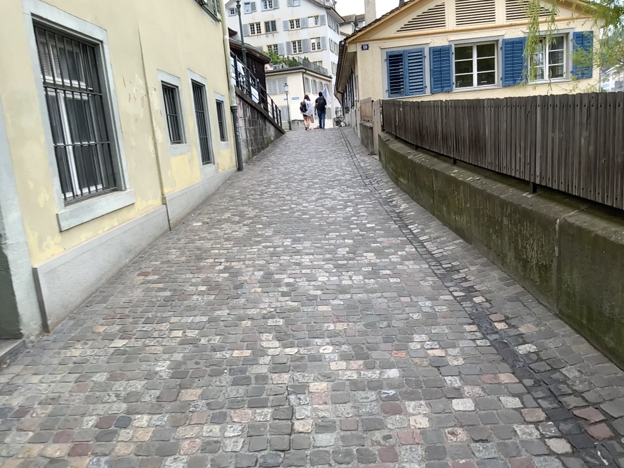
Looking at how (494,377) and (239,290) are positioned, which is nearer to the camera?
(494,377)

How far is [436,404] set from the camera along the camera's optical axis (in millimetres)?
2445

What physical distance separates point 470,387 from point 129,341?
6.71ft

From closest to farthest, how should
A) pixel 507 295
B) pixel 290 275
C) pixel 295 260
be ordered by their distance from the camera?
1. pixel 507 295
2. pixel 290 275
3. pixel 295 260

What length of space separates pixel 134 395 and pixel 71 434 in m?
0.37

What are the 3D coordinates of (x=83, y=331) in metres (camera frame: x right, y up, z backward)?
(-1.48, -0.64, -3.43)

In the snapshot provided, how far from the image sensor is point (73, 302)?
12.3ft

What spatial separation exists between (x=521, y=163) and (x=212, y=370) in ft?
8.40

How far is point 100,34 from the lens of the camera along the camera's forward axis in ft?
16.1

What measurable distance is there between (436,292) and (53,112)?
3.24 m

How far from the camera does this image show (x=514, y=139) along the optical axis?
3.79m

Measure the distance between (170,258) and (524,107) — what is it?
10.9 feet

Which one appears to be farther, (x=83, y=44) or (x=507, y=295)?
(x=83, y=44)

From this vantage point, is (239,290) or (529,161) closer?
(529,161)

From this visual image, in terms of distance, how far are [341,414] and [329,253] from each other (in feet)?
8.53

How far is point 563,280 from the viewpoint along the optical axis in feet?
10.0

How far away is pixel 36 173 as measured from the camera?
345cm

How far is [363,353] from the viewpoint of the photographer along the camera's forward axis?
9.73ft

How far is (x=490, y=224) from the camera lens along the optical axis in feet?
13.7

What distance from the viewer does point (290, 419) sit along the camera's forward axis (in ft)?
7.82

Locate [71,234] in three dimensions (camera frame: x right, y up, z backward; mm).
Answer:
(-1750, 2, -3852)

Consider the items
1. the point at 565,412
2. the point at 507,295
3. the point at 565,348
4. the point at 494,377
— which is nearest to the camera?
the point at 565,412

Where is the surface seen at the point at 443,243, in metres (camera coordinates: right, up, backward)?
(1.32, -0.09, -5.00)
